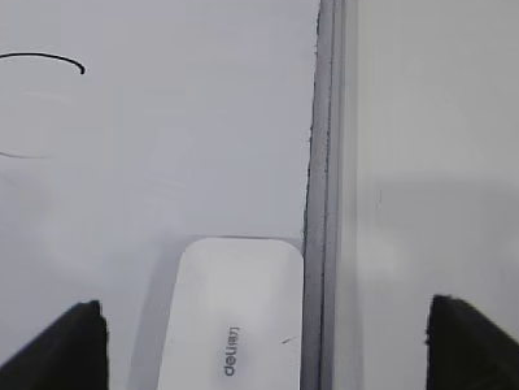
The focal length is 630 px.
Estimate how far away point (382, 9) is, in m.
0.480
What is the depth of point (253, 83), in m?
0.428
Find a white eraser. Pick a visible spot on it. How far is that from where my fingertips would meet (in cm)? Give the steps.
Where the fingertips would meet: pixel (265, 341), depth ≈ 12.1 cm
White eraser: pixel (227, 380), depth ≈ 27.2 cm
Forward = object depth - fingertip depth = 27.2 - 12.1 = 15.1 cm
Right of the fingertips ≈ -1.8 cm
Down from the fingertips ≈ 4.8 cm
Straight-line distance = √(forward² + right² + down²) = √(15.1² + (-1.8)² + 4.8²) = 15.9 cm
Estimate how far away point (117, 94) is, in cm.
42.3
